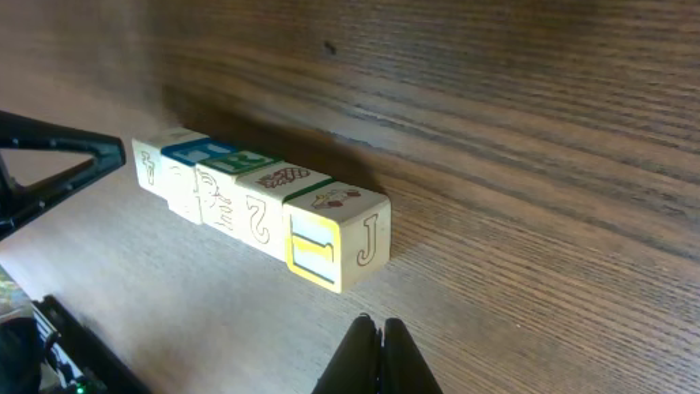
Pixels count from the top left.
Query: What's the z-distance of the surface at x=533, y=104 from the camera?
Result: Around 13 centimeters.
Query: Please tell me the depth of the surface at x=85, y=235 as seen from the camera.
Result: Roughly 44 centimeters from the viewpoint.
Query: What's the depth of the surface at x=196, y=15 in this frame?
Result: It's 22 centimeters away.
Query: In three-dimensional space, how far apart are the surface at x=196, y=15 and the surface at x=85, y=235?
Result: About 31 centimeters, straight-line.
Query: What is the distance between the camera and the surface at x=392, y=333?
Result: Looks like 8 centimeters.
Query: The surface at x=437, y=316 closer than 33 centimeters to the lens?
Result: Yes.
